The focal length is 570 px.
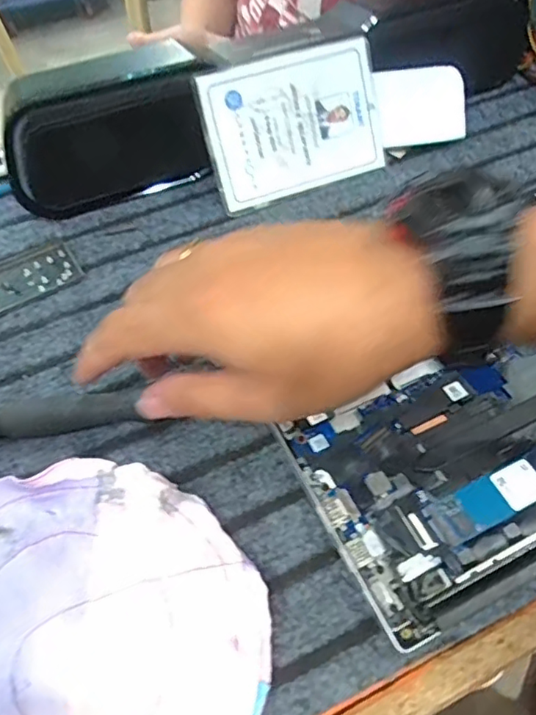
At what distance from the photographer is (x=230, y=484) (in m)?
0.303

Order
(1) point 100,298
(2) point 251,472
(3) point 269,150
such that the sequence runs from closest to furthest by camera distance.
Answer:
1. (2) point 251,472
2. (1) point 100,298
3. (3) point 269,150

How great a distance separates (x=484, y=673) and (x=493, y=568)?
0.045 metres

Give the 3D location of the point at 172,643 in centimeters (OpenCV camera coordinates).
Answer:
(-4.2, 12.7, 25.1)

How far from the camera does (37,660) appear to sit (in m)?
0.246

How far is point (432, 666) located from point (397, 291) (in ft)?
0.572

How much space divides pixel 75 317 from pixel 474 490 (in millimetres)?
263

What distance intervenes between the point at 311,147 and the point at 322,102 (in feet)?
0.108

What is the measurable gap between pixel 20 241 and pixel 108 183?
78 millimetres

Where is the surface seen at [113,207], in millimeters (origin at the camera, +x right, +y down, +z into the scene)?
(-118, -114, 430)

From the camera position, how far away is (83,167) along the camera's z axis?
412mm

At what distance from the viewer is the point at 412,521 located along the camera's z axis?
10.85 inches

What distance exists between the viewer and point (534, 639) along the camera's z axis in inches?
10.22

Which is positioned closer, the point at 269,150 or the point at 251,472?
the point at 251,472

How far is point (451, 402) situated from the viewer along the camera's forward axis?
0.309 m

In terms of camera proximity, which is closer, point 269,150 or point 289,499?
point 289,499

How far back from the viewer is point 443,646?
10.18 inches

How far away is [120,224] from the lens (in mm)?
419

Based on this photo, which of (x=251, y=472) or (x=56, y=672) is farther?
(x=251, y=472)

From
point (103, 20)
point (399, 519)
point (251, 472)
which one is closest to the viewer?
point (399, 519)

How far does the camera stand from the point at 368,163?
441 millimetres

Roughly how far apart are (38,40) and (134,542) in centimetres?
252.4

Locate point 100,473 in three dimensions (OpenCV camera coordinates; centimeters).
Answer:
(-8.9, 6.1, 30.0)
